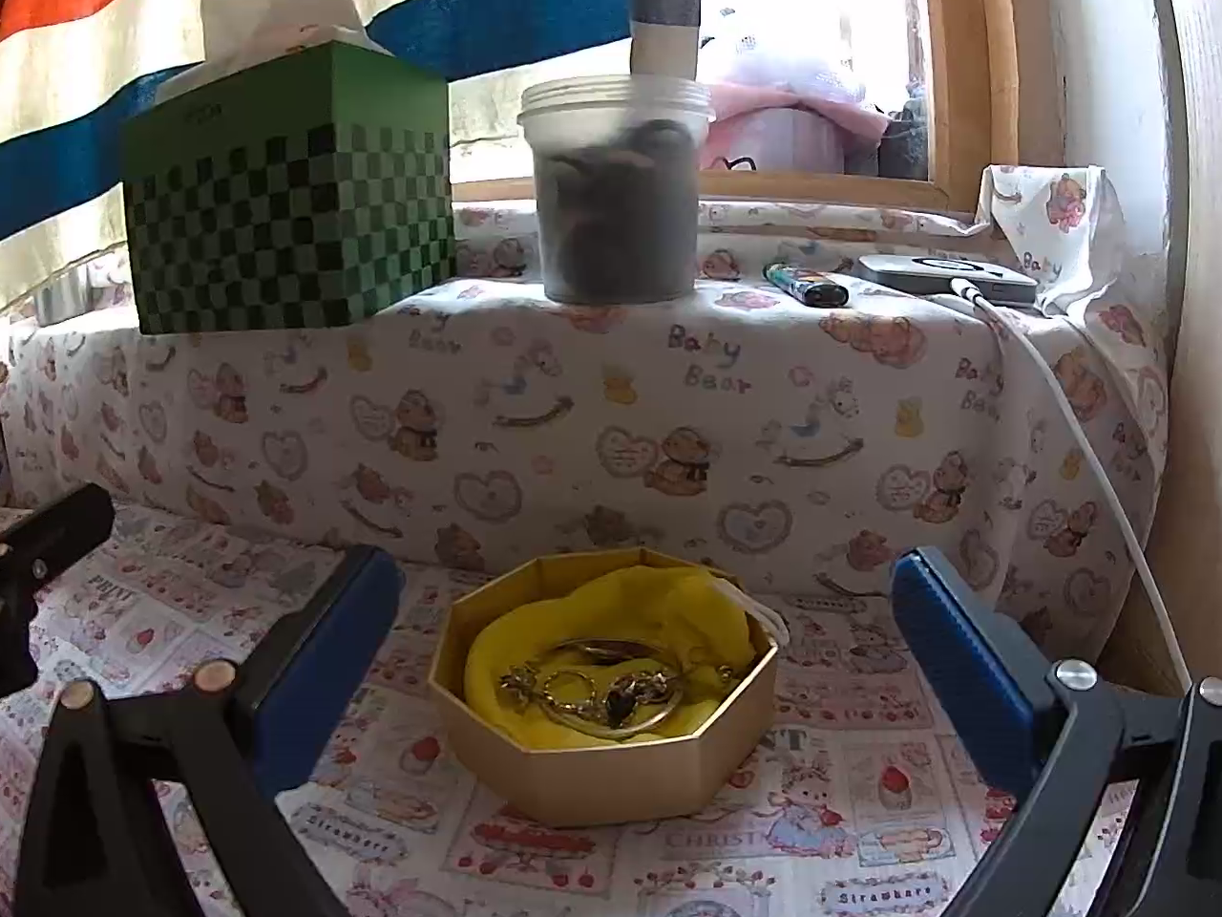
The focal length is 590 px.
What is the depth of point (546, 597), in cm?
25.4
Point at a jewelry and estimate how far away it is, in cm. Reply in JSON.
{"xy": [605, 715], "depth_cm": 18.7}
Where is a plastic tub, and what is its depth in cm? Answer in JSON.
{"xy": [611, 142], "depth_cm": 24.5}
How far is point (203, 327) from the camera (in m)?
0.250
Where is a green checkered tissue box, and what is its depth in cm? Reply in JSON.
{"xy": [287, 190], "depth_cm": 22.2}
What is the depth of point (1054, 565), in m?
0.265
